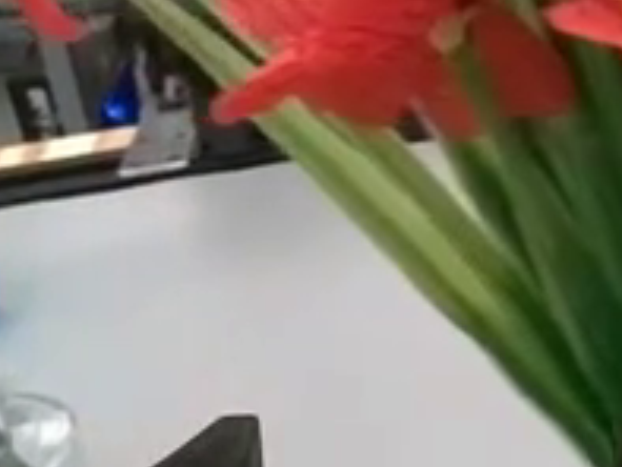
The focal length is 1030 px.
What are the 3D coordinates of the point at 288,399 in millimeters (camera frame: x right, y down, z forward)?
(-11, 81, 496)

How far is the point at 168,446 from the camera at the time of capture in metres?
0.48

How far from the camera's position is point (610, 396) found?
0.384 feet

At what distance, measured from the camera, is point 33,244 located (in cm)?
73.1

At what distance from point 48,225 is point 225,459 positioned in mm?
691

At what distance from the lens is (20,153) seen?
91.0cm

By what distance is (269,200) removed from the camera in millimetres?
732

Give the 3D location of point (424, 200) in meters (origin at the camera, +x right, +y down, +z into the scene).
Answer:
(0.013, -0.004, 0.121)

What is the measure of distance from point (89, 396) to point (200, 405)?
64mm

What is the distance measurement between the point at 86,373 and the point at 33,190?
30.4cm

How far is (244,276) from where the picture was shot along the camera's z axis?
2.055 ft

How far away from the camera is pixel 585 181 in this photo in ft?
0.35

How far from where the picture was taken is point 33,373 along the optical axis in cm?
55.8

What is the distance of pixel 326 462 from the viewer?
1.455 feet

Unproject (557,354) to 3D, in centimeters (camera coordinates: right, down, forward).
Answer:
(2.9, 1.5, 12.0)

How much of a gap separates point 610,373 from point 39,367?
0.49m

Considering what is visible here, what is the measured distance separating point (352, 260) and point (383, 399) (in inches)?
5.95

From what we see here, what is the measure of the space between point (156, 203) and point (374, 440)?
0.36 m
